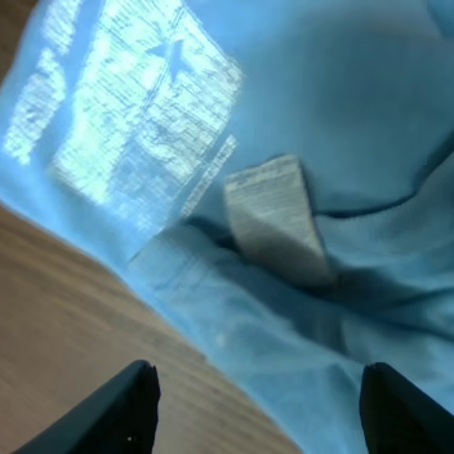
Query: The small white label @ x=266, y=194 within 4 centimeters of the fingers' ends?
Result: No.
